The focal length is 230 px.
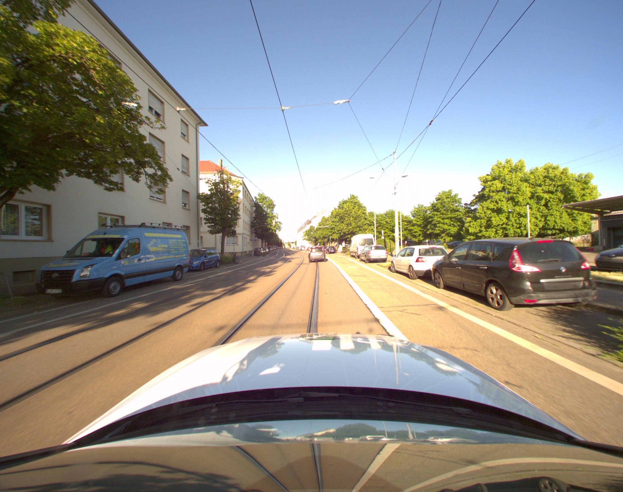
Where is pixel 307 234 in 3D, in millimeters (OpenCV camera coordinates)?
(-2705, -3182, 72900)

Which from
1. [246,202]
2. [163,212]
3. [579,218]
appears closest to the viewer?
[163,212]

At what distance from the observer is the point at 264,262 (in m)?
23.2

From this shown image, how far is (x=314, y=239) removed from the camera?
240ft

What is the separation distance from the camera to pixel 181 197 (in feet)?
68.2

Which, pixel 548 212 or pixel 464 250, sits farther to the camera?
pixel 548 212

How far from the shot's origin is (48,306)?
23.7 ft

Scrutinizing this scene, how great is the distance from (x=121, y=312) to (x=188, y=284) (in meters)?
4.59

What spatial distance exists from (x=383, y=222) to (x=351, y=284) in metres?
63.8

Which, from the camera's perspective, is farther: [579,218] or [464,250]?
[579,218]

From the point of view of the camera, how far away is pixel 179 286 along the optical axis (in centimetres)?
989

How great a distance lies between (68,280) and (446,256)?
39.3 ft

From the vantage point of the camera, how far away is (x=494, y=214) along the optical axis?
1383 inches

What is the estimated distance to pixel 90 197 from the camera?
40.8 feet

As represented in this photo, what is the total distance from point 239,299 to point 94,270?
5004mm

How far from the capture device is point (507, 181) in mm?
35094

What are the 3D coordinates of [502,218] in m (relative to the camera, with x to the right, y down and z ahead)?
(27.22, -3.80, 34.05)

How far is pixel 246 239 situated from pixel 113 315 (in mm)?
43561

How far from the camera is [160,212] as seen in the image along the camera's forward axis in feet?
58.9

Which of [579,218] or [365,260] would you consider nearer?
[365,260]

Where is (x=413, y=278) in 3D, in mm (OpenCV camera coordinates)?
(4190, 1435, 10033)

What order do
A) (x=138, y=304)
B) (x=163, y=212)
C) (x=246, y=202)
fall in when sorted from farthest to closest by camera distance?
(x=246, y=202)
(x=163, y=212)
(x=138, y=304)

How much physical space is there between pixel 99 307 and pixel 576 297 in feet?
38.2
